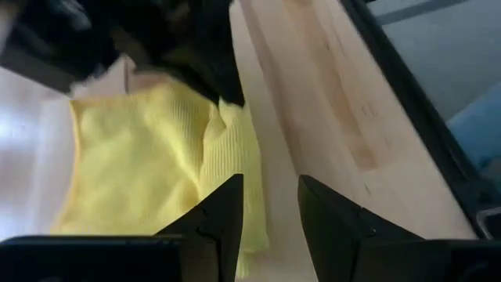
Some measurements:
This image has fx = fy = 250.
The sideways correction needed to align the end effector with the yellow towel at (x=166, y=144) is 8.3 centimetres to the left.
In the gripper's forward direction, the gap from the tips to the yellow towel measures 10.3 centimetres.
